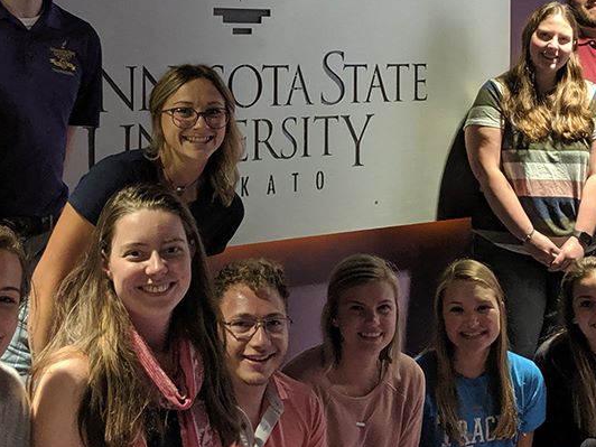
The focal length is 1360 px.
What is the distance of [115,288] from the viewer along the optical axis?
2.49 metres

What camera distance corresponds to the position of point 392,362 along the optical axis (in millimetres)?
3108

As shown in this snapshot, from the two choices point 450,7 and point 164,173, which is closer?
point 164,173

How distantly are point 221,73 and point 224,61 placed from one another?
0.12ft

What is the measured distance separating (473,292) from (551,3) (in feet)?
4.09

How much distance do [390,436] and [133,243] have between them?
90 cm

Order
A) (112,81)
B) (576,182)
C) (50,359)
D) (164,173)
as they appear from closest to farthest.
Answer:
(50,359), (164,173), (112,81), (576,182)

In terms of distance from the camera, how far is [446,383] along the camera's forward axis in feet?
10.6

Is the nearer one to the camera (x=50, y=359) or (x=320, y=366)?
(x=50, y=359)

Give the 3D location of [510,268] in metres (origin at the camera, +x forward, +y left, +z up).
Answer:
(4.32, -0.68, -0.14)

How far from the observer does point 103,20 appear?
354 centimetres

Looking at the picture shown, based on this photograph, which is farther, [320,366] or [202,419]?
[320,366]

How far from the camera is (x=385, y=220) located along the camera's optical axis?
4.38 metres

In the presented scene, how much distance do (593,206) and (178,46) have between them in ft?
4.59

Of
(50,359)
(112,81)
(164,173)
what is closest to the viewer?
(50,359)

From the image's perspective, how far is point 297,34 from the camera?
404 cm

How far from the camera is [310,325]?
14.0 ft

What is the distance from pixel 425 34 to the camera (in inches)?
175

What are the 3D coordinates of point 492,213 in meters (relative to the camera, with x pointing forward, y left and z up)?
(4.40, -0.63, 0.03)

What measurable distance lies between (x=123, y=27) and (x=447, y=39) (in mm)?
1333

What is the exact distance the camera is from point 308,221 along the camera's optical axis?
4118mm

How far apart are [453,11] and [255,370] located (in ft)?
6.92

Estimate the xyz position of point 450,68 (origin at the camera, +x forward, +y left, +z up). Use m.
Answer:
(4.53, -0.51, 0.52)
